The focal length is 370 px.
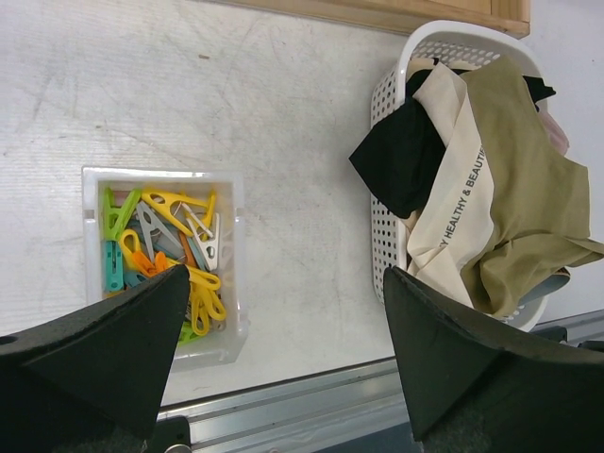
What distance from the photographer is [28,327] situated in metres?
0.314

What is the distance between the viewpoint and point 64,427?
72 millimetres

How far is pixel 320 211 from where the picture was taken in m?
0.425

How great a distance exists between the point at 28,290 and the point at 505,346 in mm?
364

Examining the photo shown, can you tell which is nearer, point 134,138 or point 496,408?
point 496,408

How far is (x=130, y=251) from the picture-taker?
31.5 cm

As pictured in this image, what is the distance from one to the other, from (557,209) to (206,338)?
370mm

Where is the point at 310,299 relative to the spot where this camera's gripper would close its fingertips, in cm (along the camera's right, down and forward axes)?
(1.6, 6.1, 27.4)

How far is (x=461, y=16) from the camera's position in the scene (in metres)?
0.437

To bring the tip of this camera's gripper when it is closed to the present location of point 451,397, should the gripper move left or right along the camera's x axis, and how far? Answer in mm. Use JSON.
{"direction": "right", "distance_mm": 39}

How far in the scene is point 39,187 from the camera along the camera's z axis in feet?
1.031

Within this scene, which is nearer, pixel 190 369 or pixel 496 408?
pixel 496 408

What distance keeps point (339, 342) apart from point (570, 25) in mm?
639

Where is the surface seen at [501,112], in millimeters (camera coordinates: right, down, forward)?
(196, -115, 358)

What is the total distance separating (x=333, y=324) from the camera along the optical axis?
43.6 cm

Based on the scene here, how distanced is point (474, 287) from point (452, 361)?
32.3 cm

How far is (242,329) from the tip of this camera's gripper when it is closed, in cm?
17.9

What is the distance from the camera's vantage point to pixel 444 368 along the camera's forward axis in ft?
0.283

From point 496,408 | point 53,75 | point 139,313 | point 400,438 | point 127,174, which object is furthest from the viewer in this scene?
point 400,438

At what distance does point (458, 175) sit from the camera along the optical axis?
34.3 centimetres

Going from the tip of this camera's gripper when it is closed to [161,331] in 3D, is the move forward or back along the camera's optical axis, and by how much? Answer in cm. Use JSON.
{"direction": "back", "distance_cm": 3.0}

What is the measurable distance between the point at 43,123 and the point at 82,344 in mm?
317

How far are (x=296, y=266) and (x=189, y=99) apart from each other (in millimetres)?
206

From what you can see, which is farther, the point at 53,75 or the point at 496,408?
the point at 53,75

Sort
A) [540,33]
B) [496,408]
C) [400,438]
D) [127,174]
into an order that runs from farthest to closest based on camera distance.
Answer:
[540,33], [400,438], [127,174], [496,408]

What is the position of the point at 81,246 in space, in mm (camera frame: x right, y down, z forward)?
(-195, 14, 329)

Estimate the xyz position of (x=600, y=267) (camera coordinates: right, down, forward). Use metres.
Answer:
(0.541, 0.066, 0.659)
